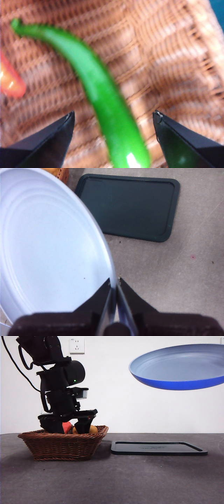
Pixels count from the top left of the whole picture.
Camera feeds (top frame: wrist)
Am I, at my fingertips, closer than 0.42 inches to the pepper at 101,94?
no
